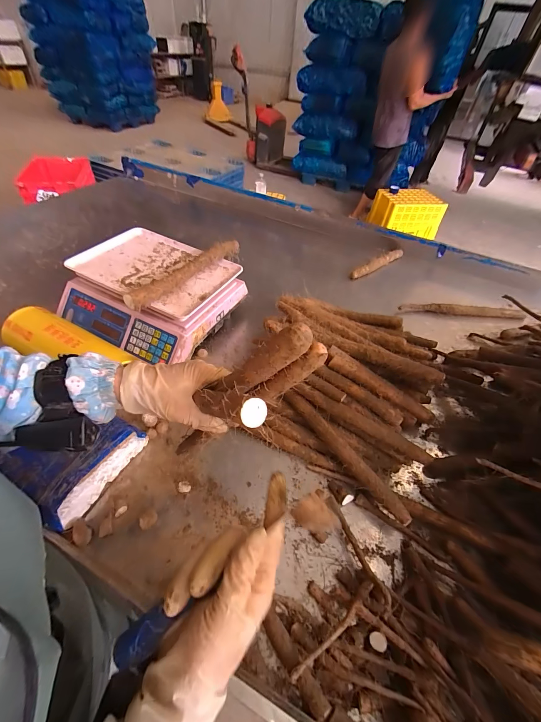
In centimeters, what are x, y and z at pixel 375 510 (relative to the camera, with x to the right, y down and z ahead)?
(17.2, 24.4, 47.9)

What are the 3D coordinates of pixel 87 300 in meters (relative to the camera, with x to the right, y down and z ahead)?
(-0.412, -0.137, 0.659)

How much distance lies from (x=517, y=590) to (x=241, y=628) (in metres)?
0.436

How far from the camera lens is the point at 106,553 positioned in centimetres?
41.5

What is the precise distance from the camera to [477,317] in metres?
0.913

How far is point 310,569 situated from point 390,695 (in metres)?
0.144

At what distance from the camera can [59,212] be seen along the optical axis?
1117 mm

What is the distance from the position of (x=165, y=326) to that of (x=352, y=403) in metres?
0.409

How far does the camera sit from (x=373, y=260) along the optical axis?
1.016 m

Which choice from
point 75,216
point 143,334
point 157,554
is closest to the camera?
point 157,554

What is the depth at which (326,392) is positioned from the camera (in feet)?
1.758

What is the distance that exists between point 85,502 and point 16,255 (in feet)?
2.804

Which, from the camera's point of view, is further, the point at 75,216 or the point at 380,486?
the point at 75,216

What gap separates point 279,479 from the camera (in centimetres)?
27.3

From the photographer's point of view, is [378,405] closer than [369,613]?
No

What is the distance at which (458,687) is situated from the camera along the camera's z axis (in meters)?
0.331

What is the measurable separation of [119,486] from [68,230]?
991 millimetres

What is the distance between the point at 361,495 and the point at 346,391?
0.580ft

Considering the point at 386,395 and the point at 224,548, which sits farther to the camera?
the point at 386,395

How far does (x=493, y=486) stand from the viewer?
1.659 ft

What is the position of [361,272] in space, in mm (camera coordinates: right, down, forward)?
(301, -294, 972)

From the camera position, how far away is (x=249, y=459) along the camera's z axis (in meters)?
0.533

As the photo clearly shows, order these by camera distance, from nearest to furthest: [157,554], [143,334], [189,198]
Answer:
[157,554], [143,334], [189,198]
